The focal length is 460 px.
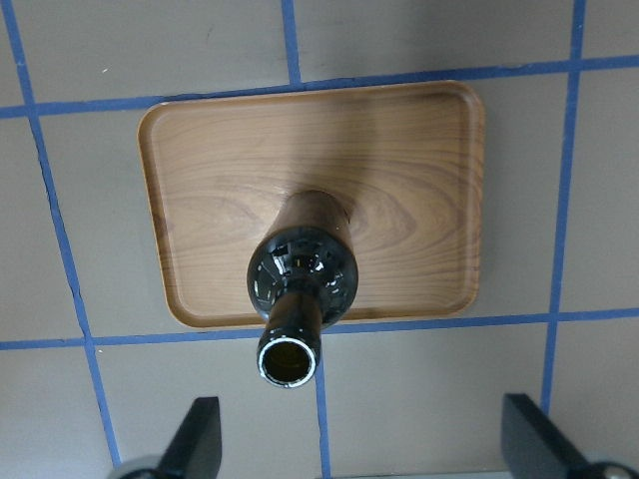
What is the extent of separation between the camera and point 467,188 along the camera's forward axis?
16.75 inches

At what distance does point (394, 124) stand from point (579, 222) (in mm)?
199

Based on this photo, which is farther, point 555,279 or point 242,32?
point 555,279

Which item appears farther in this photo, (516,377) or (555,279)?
(516,377)

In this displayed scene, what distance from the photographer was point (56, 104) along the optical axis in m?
0.41

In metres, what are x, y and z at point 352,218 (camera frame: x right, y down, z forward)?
(0.028, -0.019, 0.437)

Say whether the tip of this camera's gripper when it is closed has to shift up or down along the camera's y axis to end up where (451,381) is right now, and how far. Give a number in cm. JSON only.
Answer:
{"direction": "down", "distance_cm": 9.3}

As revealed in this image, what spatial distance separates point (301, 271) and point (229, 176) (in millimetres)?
195

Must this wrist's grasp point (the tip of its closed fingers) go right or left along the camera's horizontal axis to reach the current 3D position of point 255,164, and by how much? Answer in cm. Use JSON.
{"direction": "left", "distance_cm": 7.5}

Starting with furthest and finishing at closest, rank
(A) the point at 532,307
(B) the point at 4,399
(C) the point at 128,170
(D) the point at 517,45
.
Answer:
(B) the point at 4,399 → (A) the point at 532,307 → (C) the point at 128,170 → (D) the point at 517,45

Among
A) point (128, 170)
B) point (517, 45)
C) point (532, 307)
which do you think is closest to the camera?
point (517, 45)

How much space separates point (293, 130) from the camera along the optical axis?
1.361 feet

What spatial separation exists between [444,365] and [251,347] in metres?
0.20

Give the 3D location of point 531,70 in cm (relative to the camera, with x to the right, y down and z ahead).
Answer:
(17.9, -14.5, 39.7)

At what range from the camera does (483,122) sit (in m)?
0.41

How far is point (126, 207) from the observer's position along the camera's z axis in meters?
0.44

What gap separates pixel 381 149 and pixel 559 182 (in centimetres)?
16.7

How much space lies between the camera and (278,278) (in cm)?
26.8

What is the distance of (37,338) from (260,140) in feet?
1.04

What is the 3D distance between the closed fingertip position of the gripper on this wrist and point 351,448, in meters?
0.40

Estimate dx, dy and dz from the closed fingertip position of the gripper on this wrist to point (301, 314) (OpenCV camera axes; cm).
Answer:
(-2.3, -2.1, 6.7)

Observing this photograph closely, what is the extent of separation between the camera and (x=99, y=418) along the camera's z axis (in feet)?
1.68

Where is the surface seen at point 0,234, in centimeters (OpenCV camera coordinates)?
(-31.7, -0.4, 45.1)

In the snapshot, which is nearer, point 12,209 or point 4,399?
point 12,209

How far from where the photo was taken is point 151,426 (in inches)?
20.25

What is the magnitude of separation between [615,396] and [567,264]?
0.548 feet

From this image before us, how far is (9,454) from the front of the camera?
531 millimetres
